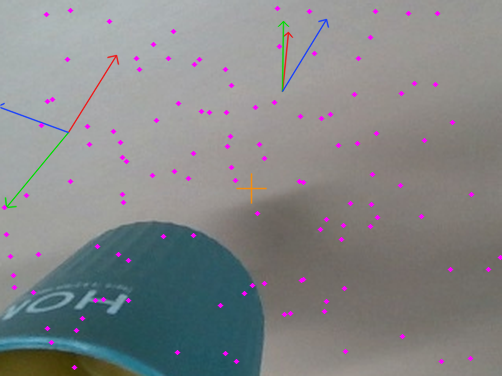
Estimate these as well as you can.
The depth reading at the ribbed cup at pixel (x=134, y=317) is 13.2 cm.
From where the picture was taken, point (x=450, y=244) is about 31.9 cm away.
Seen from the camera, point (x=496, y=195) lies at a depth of 31.0 cm.
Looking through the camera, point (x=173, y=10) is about 30.8 cm away.
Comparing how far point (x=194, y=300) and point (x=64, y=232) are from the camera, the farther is point (x=64, y=232).
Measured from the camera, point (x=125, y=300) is 13.7 cm away.
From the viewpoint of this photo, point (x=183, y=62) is 31.3 cm away.
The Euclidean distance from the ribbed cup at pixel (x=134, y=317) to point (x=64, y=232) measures 22.3 cm.
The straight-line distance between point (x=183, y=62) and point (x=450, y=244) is 16.9 cm.
